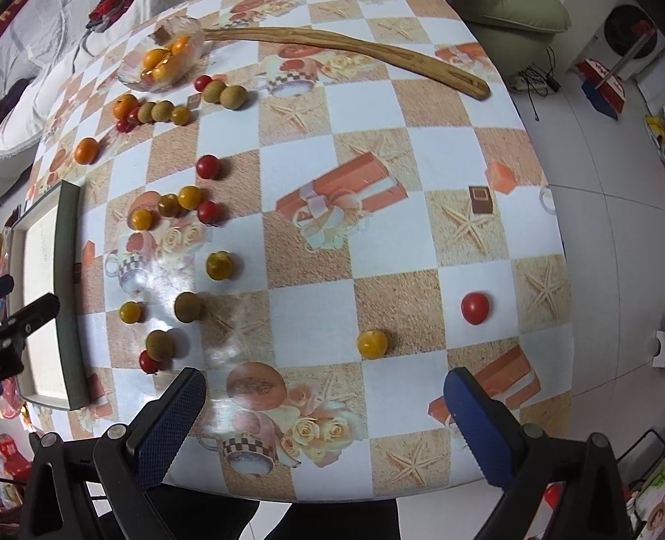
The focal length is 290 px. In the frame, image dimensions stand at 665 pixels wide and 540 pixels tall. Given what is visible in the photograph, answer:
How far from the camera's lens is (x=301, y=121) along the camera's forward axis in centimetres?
23.5

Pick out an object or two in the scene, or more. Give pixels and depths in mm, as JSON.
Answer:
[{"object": "yellow fruit", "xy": [371, 342], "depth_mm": 190}, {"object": "red tomato", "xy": [474, 307], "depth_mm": 184}]

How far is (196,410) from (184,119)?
280 mm

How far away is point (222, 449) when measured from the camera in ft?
0.653

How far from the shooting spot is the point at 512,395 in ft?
0.601

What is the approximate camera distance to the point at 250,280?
0.726ft

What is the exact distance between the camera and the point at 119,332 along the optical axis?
229 mm

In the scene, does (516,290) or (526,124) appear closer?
(516,290)

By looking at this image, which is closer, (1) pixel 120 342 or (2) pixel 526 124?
(1) pixel 120 342

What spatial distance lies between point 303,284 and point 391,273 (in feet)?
0.223

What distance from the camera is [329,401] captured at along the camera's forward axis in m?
0.202

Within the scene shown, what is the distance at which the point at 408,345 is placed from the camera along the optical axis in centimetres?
20.3

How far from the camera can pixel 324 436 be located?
0.195 m

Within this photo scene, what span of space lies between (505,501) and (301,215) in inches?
8.56

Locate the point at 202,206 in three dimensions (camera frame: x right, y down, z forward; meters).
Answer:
(-0.108, -0.054, 0.216)

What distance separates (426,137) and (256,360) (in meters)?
0.237

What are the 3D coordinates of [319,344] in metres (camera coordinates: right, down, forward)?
(-0.010, 0.056, 0.210)
